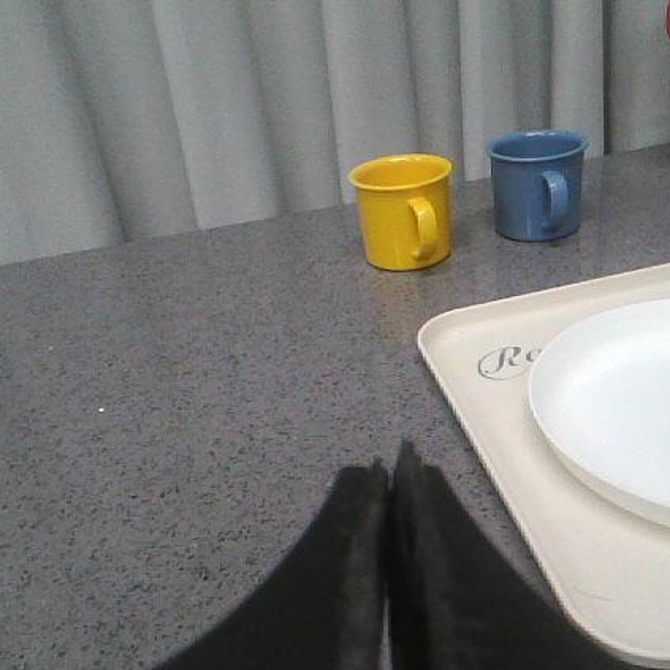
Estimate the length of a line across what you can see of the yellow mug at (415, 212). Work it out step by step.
Real span ≈ 6.7 cm
Edge pixels: (360, 212), (449, 212)
Span in the image = 449 - 360 = 89 px
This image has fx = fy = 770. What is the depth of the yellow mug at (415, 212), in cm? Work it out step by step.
Depth = focal length · real span / span in the image = 770 · 6.7 / 89 = 58.0 cm
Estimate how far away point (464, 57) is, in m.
0.720
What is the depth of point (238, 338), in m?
0.524
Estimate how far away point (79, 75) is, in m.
0.658
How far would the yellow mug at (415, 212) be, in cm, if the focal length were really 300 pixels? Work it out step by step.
Depth = focal length · real span / span in the image = 300 · 6.7 / 89 = 22.6 cm
